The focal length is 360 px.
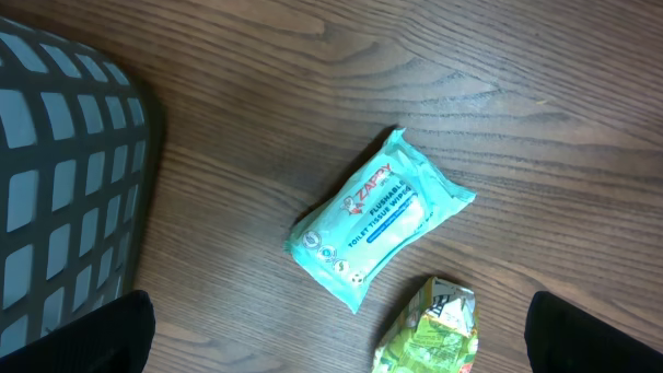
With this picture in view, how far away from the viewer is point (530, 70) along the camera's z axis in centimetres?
24.7

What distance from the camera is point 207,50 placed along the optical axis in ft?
0.852

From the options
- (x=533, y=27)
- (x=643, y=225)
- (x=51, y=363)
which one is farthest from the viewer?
(x=643, y=225)

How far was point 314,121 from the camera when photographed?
0.876 feet

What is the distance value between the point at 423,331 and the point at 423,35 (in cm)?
21.0

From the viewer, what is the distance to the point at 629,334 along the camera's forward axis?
0.292m

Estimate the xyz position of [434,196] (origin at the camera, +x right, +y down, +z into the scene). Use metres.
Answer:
(0.072, 0.007, 0.248)

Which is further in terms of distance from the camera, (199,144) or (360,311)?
(360,311)

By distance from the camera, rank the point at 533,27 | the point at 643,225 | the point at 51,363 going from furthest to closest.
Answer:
the point at 643,225, the point at 533,27, the point at 51,363

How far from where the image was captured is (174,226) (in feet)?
0.975

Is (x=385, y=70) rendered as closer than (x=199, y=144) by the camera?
Yes

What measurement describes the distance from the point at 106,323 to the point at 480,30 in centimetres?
26.4

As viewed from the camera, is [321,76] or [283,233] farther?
[283,233]

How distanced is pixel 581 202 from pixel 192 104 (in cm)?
30.6

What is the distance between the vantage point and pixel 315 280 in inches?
11.81

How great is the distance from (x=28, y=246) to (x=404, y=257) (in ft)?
0.774

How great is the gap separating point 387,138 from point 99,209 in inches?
7.29

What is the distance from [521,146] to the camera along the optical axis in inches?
10.25

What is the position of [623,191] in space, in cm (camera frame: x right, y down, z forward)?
(22.0, 0.4, 26.3)

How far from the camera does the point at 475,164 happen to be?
26.6cm

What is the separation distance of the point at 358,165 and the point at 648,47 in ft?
0.700

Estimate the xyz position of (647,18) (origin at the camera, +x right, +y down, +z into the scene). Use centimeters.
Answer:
(21.1, -11.3, 23.4)

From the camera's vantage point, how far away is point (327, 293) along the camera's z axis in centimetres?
30.2
